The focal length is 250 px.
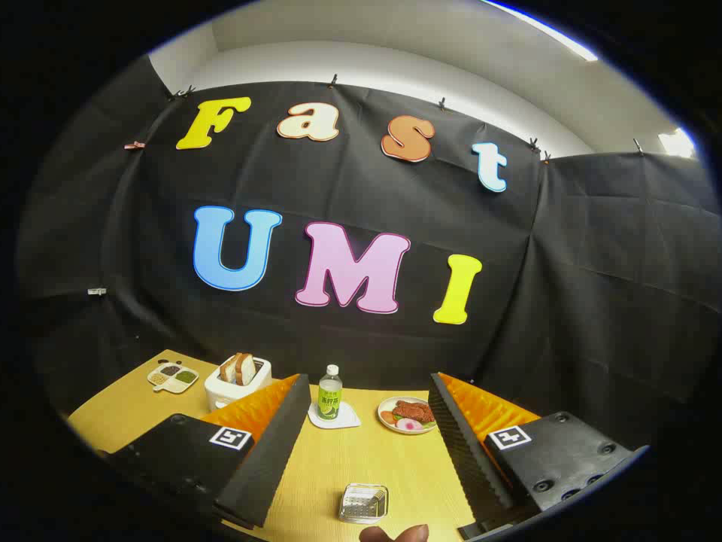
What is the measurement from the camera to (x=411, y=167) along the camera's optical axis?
0.783 meters

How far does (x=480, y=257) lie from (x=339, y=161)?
642 mm

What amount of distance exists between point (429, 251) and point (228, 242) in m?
0.681

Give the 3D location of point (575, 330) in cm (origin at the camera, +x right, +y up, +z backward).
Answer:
(79.7, -24.7, -63.1)

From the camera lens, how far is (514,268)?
34.59 inches

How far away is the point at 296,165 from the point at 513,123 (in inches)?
42.21

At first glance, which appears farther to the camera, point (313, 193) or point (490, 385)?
point (490, 385)

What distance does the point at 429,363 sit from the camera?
875mm

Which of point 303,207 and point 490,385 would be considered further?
point 490,385

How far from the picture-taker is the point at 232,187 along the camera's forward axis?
0.707 metres

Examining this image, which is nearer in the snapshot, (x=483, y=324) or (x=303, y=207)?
(x=303, y=207)

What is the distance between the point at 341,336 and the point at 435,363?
39.7 centimetres

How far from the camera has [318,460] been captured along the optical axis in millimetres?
397

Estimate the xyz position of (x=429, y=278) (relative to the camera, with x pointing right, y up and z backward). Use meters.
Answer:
(0.239, -0.030, -0.833)

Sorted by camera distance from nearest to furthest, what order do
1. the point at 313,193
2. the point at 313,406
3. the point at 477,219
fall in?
the point at 313,406, the point at 313,193, the point at 477,219

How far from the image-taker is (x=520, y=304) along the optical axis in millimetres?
860

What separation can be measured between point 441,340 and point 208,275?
0.890m

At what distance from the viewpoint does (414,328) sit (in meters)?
0.847

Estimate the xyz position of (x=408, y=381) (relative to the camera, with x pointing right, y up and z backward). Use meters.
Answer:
(0.185, -0.500, -0.874)

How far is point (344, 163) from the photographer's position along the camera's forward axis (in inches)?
29.18

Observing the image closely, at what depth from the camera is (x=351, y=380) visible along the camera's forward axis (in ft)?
2.764

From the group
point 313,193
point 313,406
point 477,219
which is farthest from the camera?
point 477,219

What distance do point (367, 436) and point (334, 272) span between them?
575 millimetres
